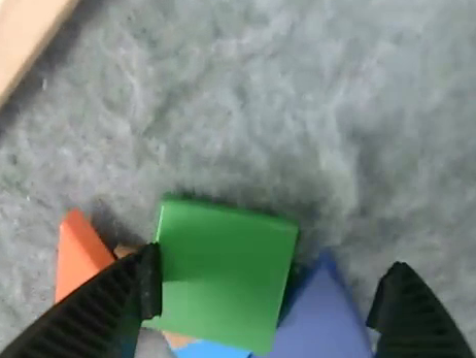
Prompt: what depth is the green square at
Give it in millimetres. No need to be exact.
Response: 123 mm from the camera.

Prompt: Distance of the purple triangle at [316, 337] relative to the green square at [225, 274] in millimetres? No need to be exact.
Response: That's roughly 35 mm.

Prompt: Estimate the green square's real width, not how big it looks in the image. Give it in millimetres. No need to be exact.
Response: 33 mm or so.

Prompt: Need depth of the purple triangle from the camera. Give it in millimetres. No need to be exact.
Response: Roughly 133 mm from the viewpoint.

